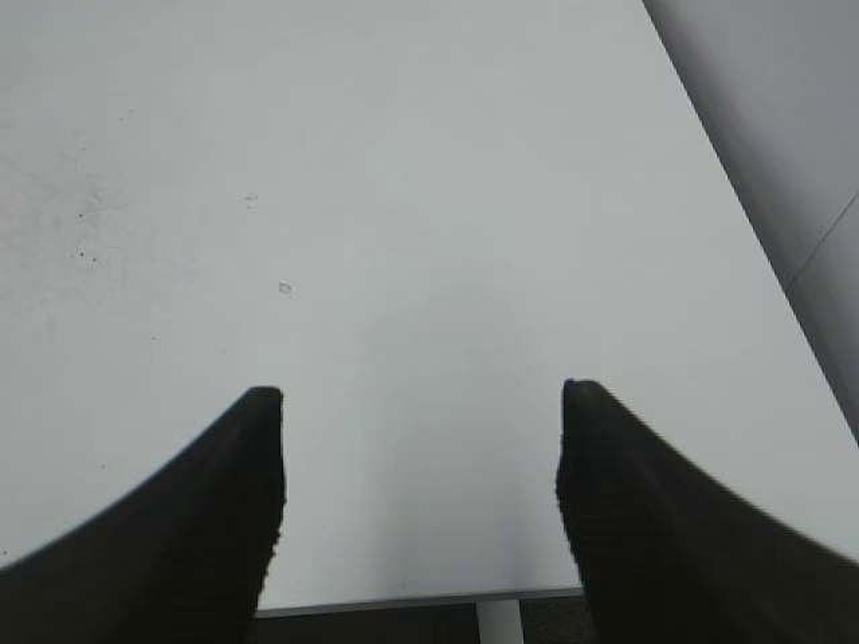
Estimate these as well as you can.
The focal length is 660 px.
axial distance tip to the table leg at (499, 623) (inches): 5
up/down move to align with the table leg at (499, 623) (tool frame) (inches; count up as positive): -8
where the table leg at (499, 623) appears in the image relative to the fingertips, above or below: below
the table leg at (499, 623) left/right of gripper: right
